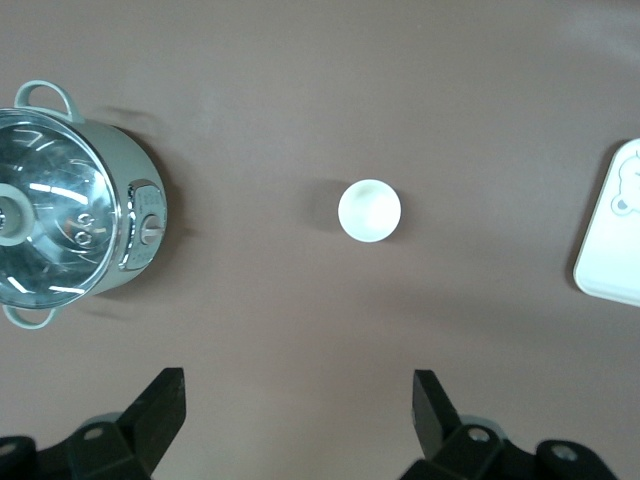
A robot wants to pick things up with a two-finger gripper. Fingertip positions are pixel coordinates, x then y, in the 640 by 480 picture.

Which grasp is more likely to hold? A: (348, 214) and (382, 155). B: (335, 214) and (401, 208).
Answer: B

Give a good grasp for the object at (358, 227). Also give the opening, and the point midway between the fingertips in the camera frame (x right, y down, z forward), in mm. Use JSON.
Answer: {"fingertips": [[341, 228], [395, 189]], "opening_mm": 90, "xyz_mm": [61, -47, 525]}

